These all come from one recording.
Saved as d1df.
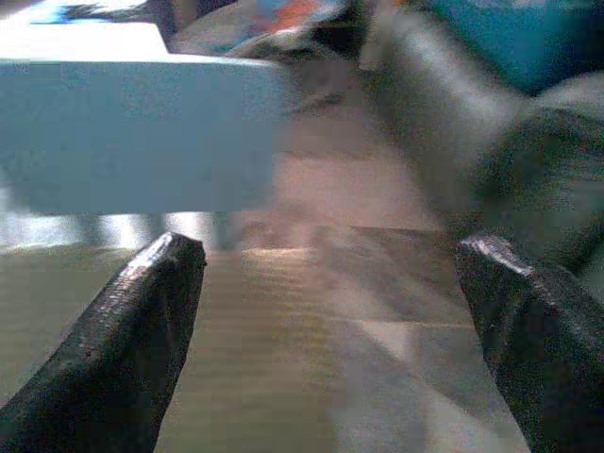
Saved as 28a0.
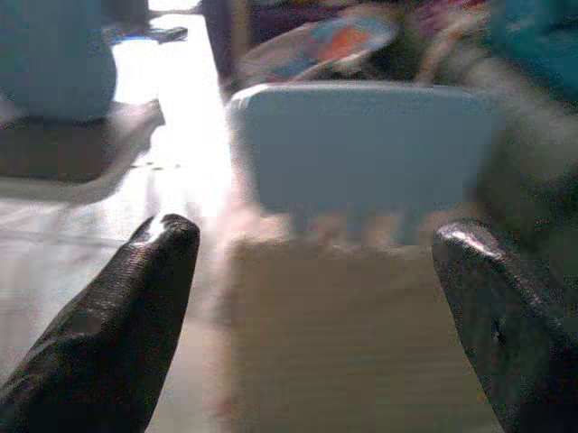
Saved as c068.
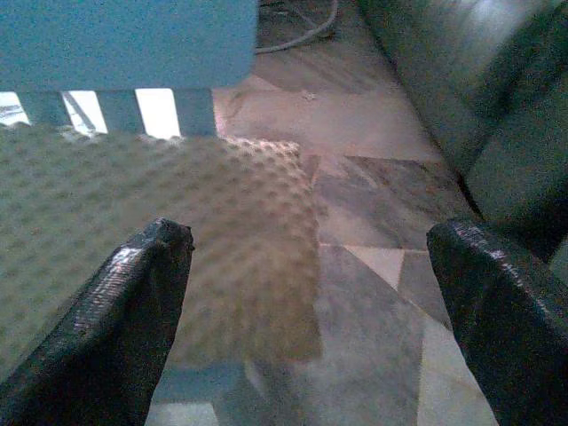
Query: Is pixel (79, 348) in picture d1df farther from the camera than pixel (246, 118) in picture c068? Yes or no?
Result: No
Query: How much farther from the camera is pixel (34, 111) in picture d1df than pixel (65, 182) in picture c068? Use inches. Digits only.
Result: 2.5
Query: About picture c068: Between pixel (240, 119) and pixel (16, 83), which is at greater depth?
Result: pixel (240, 119)
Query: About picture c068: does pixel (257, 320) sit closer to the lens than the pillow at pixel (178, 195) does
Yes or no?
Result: Yes
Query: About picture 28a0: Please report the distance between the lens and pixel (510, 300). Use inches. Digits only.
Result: 2.7
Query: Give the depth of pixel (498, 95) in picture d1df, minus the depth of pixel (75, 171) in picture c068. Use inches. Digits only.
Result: 16.9
